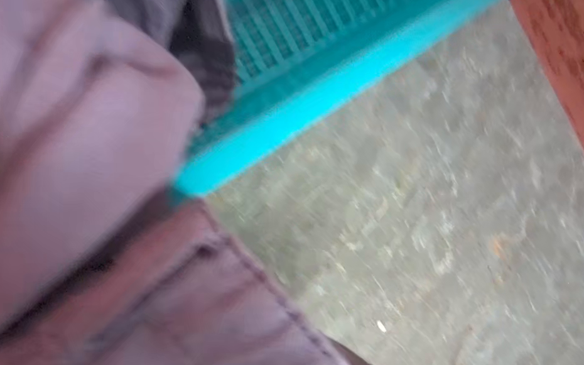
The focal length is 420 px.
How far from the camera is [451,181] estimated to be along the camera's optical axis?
1.193ft

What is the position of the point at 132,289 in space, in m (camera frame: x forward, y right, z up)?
(0.108, -0.044, -0.027)

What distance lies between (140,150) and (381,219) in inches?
8.85

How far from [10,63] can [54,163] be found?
33 mm

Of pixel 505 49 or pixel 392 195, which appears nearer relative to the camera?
pixel 392 195

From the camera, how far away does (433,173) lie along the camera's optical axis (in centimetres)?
35.7

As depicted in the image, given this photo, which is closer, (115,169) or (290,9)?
(115,169)

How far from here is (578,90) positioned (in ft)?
1.693

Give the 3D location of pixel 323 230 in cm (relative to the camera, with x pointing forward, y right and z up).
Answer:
(29.6, 1.9, -3.2)

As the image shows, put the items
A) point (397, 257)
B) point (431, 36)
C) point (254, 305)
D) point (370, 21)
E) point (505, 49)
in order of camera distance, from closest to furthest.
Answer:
point (254, 305) → point (431, 36) → point (397, 257) → point (370, 21) → point (505, 49)

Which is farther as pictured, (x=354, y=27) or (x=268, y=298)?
(x=354, y=27)

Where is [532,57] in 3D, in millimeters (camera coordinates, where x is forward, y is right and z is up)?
(446, 203, 98)

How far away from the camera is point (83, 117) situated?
11.7 centimetres

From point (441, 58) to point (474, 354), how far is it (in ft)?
0.713

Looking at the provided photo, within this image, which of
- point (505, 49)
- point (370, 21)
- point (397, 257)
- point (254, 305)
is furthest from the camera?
point (505, 49)

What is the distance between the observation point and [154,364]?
10.8 centimetres

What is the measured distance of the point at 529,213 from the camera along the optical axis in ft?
1.307

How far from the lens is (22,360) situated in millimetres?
103

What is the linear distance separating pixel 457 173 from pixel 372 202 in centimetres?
8.6

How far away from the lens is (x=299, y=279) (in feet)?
0.911

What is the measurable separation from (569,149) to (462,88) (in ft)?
0.410

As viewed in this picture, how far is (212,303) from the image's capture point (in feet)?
0.370

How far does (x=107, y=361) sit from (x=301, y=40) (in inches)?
10.24
